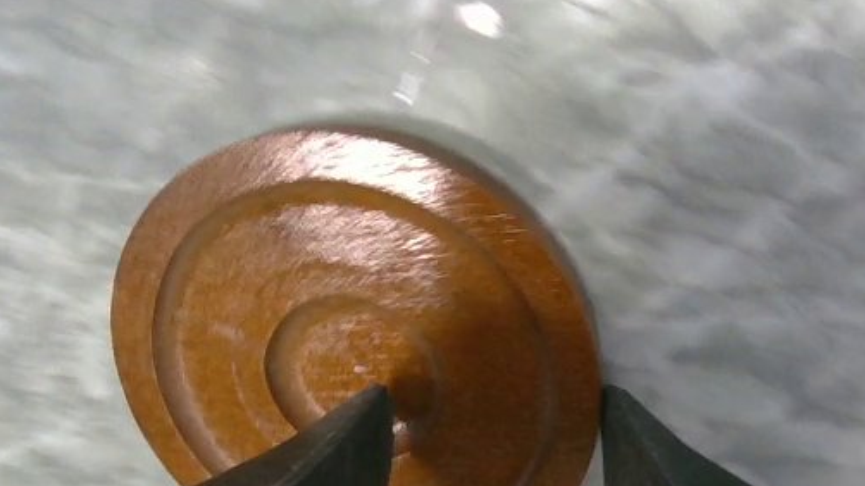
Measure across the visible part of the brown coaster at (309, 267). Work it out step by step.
Actual span ~ 11.2 cm
Opposite edges: (137, 226), (590, 457)
Span in pixels = sqrt((590 - 137)**2 + (457 - 226)**2) = 508 px
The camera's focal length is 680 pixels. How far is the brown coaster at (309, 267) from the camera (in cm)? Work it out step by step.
Depth = focal length * actual span / span in pixels = 680 * 11.2 / 508 = 15.0 cm
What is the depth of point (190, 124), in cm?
14.2
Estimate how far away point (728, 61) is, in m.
0.121
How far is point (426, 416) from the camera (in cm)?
15.6
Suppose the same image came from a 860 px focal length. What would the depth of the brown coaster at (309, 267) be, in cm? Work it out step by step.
Depth = focal length * actual span / span in pixels = 860 * 11.2 / 508 = 19.0 cm
